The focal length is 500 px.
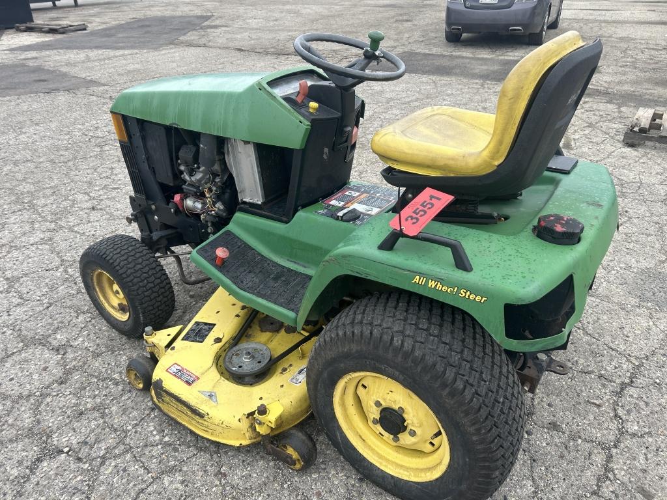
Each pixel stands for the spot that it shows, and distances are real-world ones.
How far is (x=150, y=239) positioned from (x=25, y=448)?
1171 millimetres

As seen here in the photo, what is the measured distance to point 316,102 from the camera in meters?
2.28

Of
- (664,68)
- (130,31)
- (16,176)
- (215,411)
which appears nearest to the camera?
(215,411)

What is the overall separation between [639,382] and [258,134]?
206 cm

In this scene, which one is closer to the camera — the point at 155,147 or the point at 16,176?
the point at 155,147

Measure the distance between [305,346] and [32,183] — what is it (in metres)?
3.58

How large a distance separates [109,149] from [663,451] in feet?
17.0

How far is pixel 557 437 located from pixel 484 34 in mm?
9603

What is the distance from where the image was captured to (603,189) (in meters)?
2.00

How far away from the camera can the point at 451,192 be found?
5.79ft

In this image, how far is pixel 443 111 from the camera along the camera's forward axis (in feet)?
7.59

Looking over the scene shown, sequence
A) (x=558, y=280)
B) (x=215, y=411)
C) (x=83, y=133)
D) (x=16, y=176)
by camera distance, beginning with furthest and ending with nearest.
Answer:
1. (x=83, y=133)
2. (x=16, y=176)
3. (x=215, y=411)
4. (x=558, y=280)

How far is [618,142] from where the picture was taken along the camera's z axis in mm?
4957

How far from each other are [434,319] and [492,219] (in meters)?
0.46

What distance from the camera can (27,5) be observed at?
1272cm

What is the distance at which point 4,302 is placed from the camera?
296 cm

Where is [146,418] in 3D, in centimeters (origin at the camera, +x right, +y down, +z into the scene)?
(-81, 73, 219)

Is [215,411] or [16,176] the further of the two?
[16,176]

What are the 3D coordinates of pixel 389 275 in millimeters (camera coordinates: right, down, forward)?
(175, 81, 1583)

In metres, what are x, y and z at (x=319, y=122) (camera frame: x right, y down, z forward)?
(-0.06, -0.56, 2.20)

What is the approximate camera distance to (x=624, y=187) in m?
4.10

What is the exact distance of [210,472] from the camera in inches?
76.9

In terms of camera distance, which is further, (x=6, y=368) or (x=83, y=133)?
(x=83, y=133)
